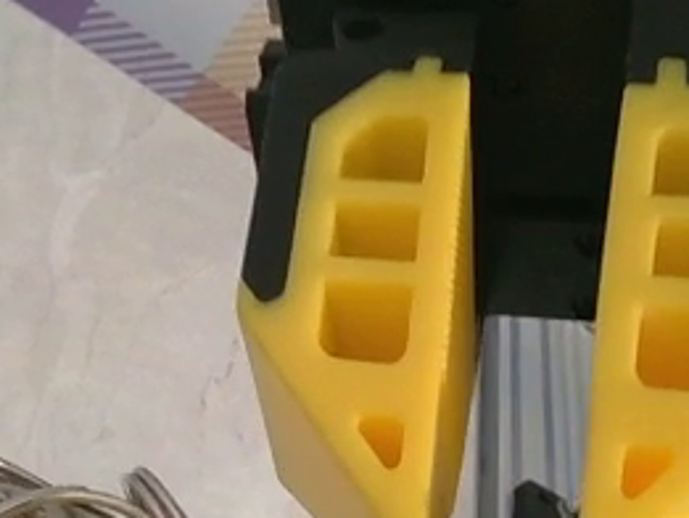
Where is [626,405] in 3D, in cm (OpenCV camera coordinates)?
(3.0, 1.6, 11.1)

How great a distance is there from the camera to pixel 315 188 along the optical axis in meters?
0.131

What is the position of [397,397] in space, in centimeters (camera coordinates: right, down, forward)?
(0.6, 1.6, 11.6)

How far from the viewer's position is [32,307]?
1.648 ft

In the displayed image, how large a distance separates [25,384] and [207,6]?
1.088 feet

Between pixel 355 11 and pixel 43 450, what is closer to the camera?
pixel 355 11

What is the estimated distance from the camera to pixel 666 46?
0.133 metres

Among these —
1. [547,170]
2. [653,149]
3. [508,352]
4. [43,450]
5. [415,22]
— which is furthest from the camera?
[508,352]

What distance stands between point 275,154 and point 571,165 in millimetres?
54

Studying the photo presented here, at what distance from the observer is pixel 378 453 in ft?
0.386

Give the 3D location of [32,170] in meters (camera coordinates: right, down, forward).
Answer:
(-0.168, -0.048, 0.559)

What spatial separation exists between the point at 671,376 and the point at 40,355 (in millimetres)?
410

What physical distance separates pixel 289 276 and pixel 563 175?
61mm

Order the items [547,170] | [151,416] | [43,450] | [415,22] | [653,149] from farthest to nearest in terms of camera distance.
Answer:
[151,416] > [43,450] > [547,170] > [415,22] > [653,149]

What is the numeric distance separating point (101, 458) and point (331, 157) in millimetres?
372

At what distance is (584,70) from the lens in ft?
0.502

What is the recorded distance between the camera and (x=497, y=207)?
0.174 metres

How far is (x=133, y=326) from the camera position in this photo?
1.752ft

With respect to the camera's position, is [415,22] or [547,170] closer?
[415,22]

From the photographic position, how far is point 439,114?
0.437 feet

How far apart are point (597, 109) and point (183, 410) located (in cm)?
39.6

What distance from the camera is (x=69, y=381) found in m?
0.488

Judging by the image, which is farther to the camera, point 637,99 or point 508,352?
point 508,352
